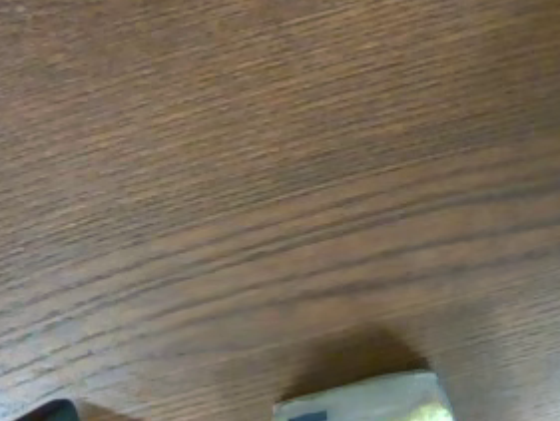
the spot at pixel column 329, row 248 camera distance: 18.4 centimetres.
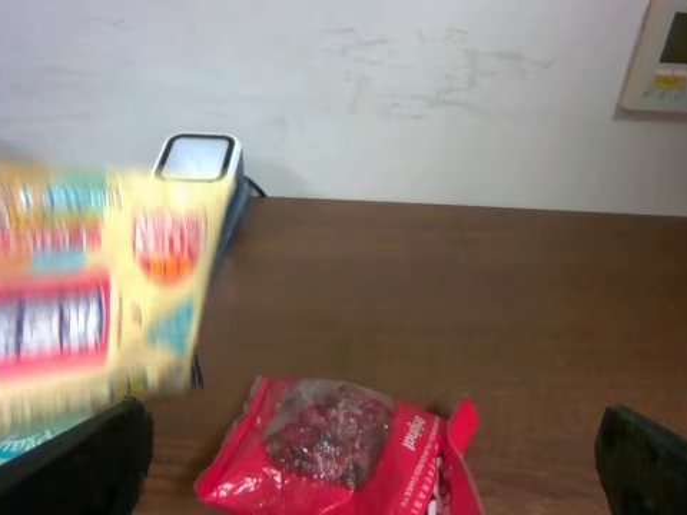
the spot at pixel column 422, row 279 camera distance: 46.1 centimetres.
